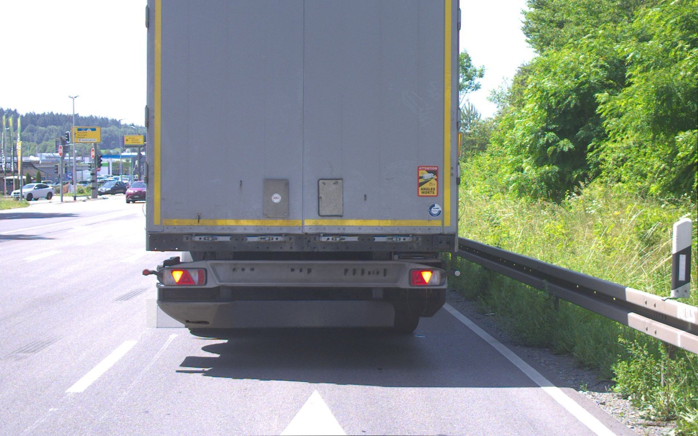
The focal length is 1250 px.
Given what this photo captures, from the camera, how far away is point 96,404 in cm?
878

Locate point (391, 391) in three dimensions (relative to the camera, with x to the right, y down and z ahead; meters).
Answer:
(0.35, 1.37, 9.66)

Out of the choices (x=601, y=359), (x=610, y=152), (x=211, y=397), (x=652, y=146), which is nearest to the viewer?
(x=211, y=397)

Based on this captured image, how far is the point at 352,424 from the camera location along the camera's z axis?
814 centimetres

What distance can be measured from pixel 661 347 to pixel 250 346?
4209mm

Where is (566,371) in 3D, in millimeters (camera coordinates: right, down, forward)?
(1903, 1362, 10781)

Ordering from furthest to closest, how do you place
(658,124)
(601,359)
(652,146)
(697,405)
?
(652,146) > (658,124) > (601,359) > (697,405)

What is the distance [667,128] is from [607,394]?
14240 millimetres

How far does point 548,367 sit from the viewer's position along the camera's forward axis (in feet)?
36.1

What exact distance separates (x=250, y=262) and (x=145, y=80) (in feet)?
9.62

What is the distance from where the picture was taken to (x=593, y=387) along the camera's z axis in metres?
9.70

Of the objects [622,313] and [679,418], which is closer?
[679,418]

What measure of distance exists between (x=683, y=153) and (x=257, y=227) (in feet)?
47.2

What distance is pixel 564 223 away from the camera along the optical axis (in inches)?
978

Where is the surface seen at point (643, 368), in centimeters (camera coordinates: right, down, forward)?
(224, 116, 938)

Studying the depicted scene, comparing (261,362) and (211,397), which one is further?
(261,362)

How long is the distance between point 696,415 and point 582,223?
17.1 m

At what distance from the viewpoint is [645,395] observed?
29.9ft

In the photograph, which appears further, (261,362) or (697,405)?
(261,362)

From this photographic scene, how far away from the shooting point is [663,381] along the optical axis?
30.0 feet

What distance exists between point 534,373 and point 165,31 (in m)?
4.14

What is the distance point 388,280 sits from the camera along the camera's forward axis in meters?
10.3

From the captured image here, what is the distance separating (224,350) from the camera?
11740 millimetres
